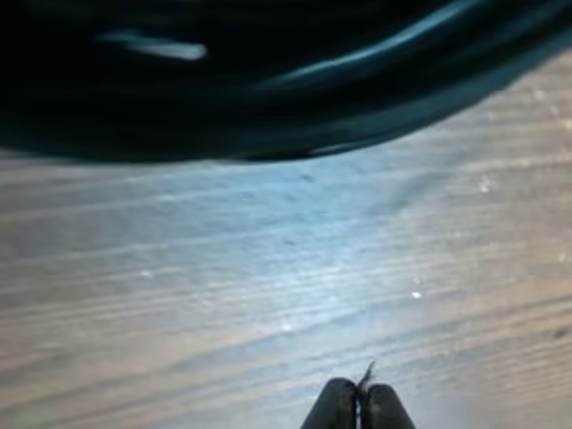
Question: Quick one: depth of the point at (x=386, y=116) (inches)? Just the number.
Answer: 3.8

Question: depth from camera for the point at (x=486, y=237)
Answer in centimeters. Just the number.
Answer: 13.6

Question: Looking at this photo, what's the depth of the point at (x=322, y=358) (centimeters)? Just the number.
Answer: 17.6

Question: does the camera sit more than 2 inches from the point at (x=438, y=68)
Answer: Yes

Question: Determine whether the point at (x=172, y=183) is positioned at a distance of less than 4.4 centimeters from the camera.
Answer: No

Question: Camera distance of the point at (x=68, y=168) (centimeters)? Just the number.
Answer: 10.4

